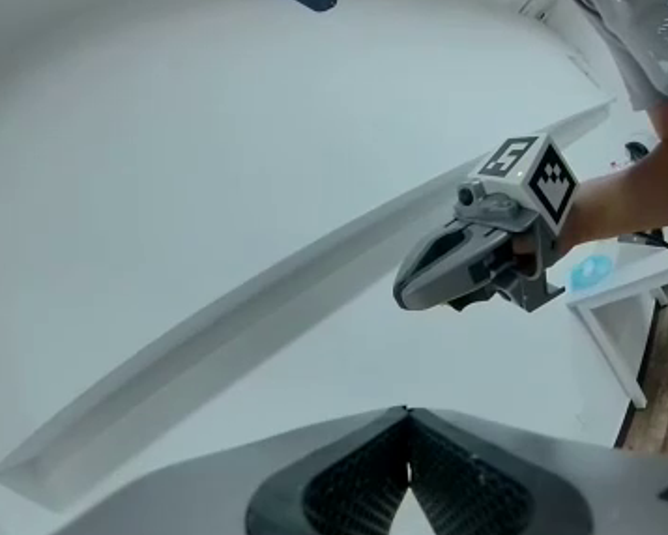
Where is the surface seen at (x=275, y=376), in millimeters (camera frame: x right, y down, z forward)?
(-152, 272, 702)

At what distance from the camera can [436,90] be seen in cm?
93.2

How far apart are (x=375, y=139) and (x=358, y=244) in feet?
1.04

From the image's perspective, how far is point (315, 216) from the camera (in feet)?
2.23

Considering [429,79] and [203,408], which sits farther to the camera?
[429,79]

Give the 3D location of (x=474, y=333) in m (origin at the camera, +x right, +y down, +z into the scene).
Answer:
(0.432, 0.215, 0.798)

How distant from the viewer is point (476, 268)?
0.21m

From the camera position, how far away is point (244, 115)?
737 mm

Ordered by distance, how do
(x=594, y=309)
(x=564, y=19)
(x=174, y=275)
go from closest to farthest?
1. (x=174, y=275)
2. (x=594, y=309)
3. (x=564, y=19)

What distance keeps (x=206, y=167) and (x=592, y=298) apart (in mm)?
1331

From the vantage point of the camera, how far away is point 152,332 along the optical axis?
553mm

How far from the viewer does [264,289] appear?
0.76 m

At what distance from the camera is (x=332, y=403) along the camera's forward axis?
2.287ft

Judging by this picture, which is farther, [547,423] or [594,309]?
[594,309]

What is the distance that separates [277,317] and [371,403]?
33.3 centimetres

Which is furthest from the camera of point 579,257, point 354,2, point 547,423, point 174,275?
point 354,2

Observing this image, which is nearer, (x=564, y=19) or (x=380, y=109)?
(x=380, y=109)

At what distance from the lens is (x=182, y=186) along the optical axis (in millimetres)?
647

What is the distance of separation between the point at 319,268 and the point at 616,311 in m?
1.37

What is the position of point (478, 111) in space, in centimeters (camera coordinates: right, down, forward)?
(55.5, -64.8, 95.2)

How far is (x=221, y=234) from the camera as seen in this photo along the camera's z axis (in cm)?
62.9

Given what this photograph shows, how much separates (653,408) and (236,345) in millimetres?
1664

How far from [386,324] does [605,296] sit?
2.743ft
